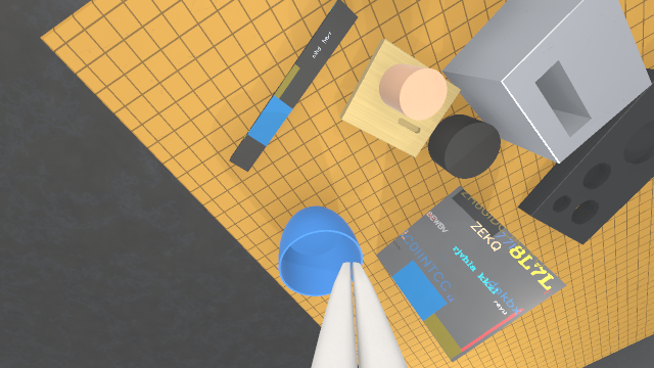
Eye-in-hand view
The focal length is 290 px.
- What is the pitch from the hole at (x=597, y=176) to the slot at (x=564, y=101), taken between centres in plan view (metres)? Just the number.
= 0.147
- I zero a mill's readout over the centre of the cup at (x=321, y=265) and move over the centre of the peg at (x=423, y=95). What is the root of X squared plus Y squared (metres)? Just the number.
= 0.144
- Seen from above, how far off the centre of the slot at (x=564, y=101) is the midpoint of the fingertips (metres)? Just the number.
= 0.159
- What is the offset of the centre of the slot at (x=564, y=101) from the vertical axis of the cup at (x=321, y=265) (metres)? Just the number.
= 0.196
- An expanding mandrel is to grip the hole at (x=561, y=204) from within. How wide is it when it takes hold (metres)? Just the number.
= 0.019
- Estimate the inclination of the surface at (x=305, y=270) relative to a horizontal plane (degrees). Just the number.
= 81
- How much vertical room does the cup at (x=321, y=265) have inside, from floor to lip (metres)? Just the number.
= 0.043
